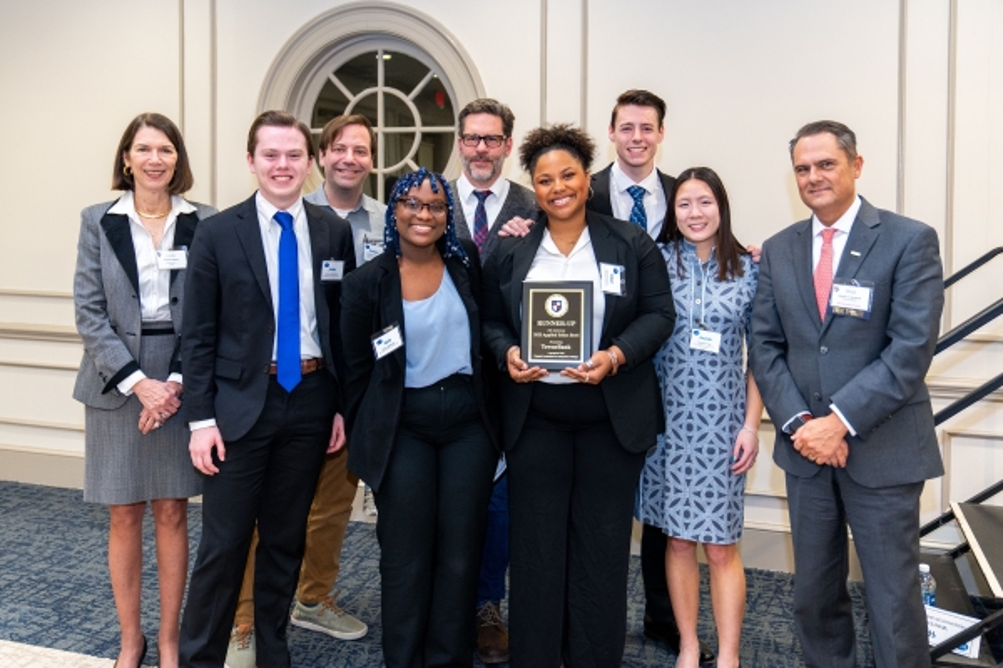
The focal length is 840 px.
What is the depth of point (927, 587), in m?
3.076
